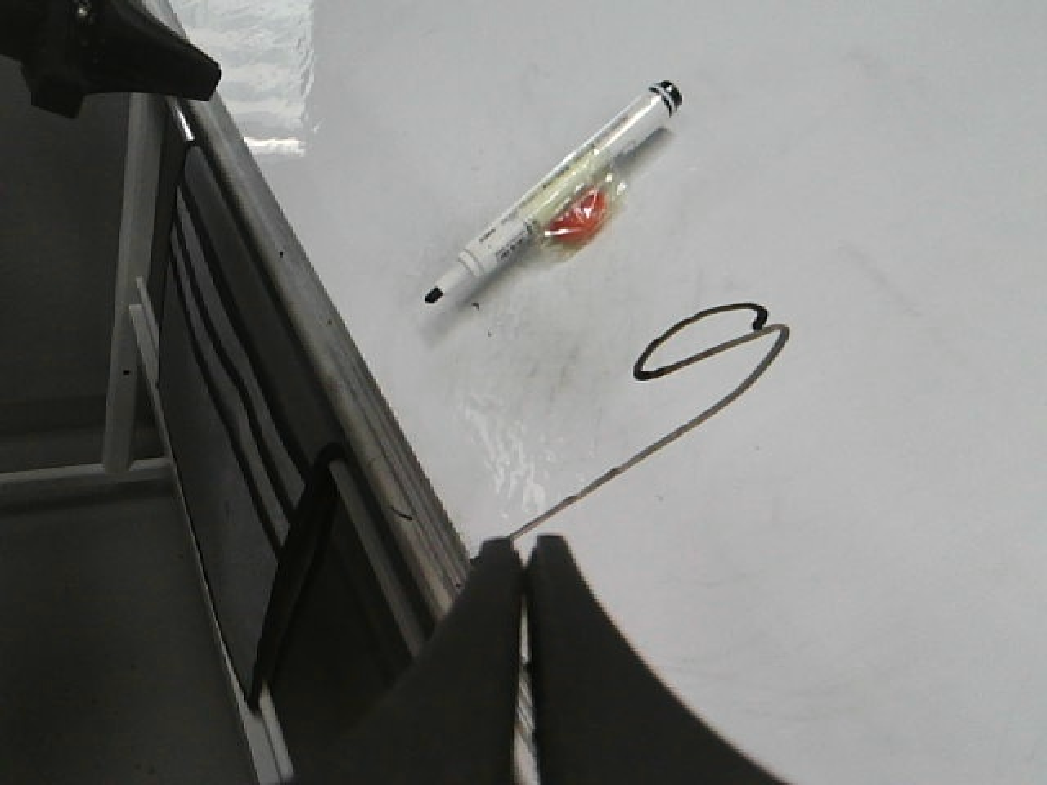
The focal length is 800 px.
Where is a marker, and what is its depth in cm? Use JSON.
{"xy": [645, 115], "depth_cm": 34.4}
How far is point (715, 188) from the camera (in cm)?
33.3
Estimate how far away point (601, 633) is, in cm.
8.3
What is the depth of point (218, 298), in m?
0.613
